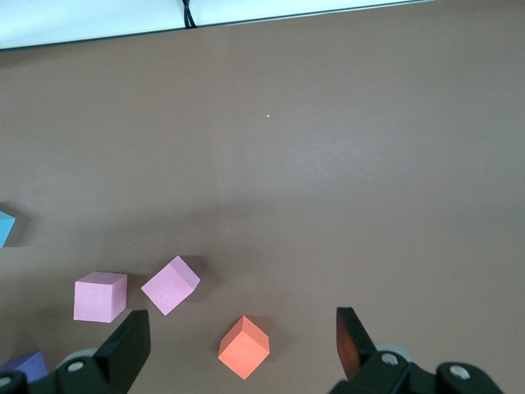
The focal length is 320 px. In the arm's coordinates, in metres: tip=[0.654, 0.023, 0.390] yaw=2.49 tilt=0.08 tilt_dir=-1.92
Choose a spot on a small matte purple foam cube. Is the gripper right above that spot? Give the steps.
Small matte purple foam cube: at (175, 281)
Going straight down, the gripper lands at: (261, 224)
Gap right in the image ~ -0.136 m
Gap up in the image ~ -0.082 m
Image right, in the arm's axes = (cos(yaw), sin(yaw)) = (cos(2.49), sin(2.49)) = (-0.795, 0.606)
Image up, in the arm's axes = (-sin(yaw), cos(yaw)) = (-0.606, -0.795)
Move = gap right * image right + gap up * image up = -0.136 * (-0.795, 0.606) + (-0.082) * (-0.606, -0.795) = (0.158, -0.017) m
New position = tip + move = (0.654, 0.023) + (0.158, -0.017) = (0.812, 0.006) m
Length of the move = sqrt(0.158**2 + (-0.017)**2) = 0.159 m
Lined up (within 0.02 m)? 0.159 >= 0.02, so no
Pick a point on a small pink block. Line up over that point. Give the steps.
Small pink block: at (101, 290)
Going straight down, the gripper lands at: (261, 224)
Gap right in the image ~ -0.257 m
Gap up in the image ~ -0.097 m
Image right, in the arm's axes = (cos(yaw), sin(yaw)) = (cos(2.49), sin(2.49)) = (-0.795, 0.606)
Image up, in the arm's axes = (-sin(yaw), cos(yaw)) = (-0.606, -0.795)
Move = gap right * image right + gap up * image up = -0.257 * (-0.795, 0.606) + (-0.097) * (-0.606, -0.795) = (0.263, -0.079) m
New position = tip + move = (0.654, 0.023) + (0.263, -0.079) = (0.917, -0.056) m
Length of the move = sqrt(0.263**2 + (-0.079)**2) = 0.275 m
Lined up already (within 0.02 m)? 0.275 >= 0.02, so no
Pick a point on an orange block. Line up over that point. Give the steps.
Orange block: at (244, 346)
Going straight down, the gripper lands at: (261, 224)
Gap right in the image ~ -0.029 m
Gap up in the image ~ -0.191 m
Image right, in the arm's axes = (cos(yaw), sin(yaw)) = (cos(2.49), sin(2.49)) = (-0.795, 0.606)
Image up, in the arm's axes = (-sin(yaw), cos(yaw)) = (-0.606, -0.795)
Move = gap right * image right + gap up * image up = -0.029 * (-0.795, 0.606) + (-0.191) * (-0.606, -0.795) = (0.139, 0.134) m
New position = tip + move = (0.654, 0.023) + (0.139, 0.134) = (0.793, 0.157) m
Length of the move = sqrt(0.139**2 + 0.134**2) = 0.193 m
Lined up already (within 0.02 m)? 0.193 >= 0.02, so no
